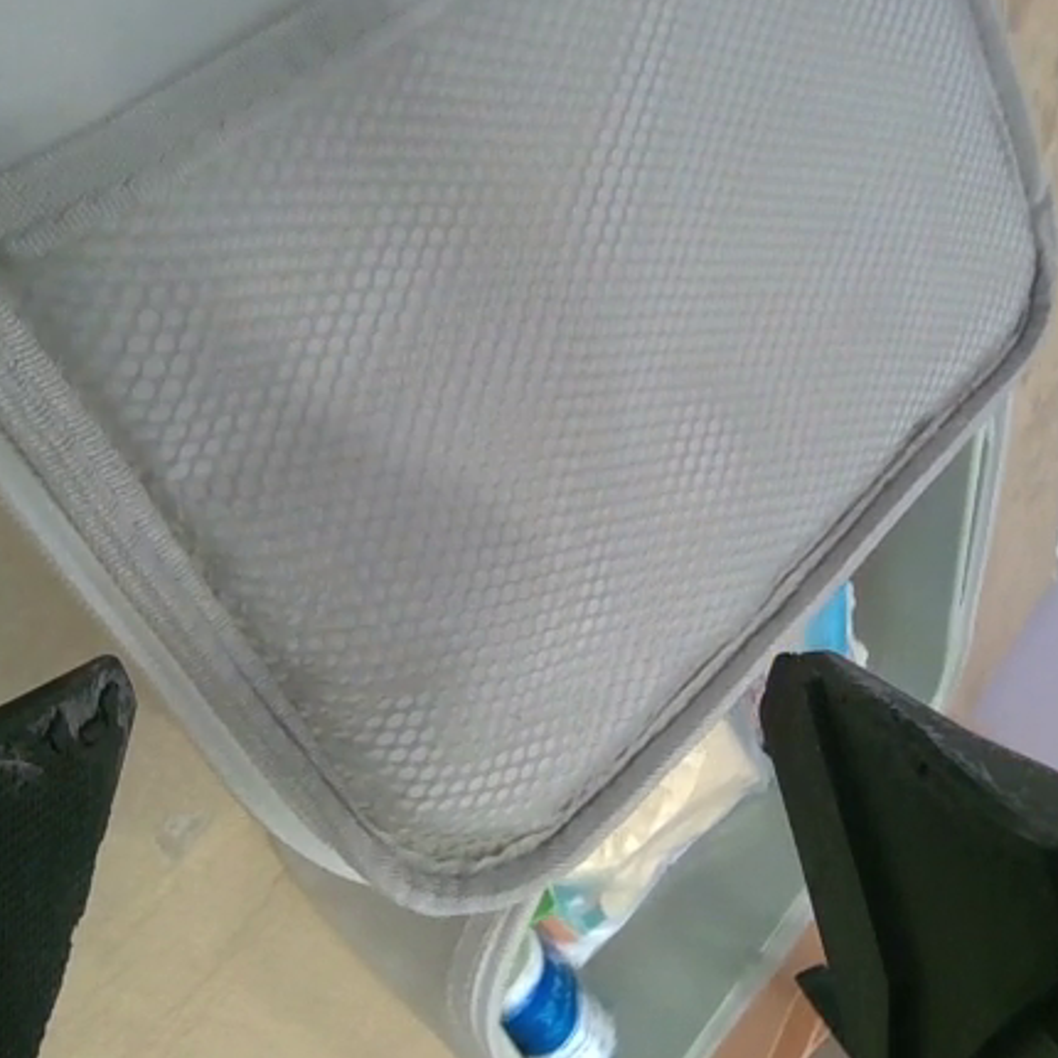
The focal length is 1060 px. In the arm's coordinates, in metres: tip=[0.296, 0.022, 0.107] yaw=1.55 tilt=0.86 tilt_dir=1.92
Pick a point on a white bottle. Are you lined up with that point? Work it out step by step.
White bottle: at (557, 1022)
Going straight down, the gripper lands at: (281, 553)
Error right in the picture: about 0.078 m
Error up in the picture: about -0.225 m
Picture right, in the arm's axes = (cos(yaw), sin(yaw)) = (cos(1.55), sin(1.55)) = (0.021, 1.000)
Picture up, in the arm's axes = (-sin(yaw), cos(yaw)) = (-1.000, 0.021)
Move = error right * picture right + error up * picture up = 0.078 * (0.021, 1.000) + (-0.225) * (-1.000, 0.021) = (0.227, 0.073) m
Goal = tip + move = (0.296, 0.022) + (0.227, 0.073) = (0.523, 0.095) m
Length of the move = sqrt(0.227^2 + 0.073^2) = 0.238 m
Lined up (within 0.02 m)? 0.238 >= 0.02, so no
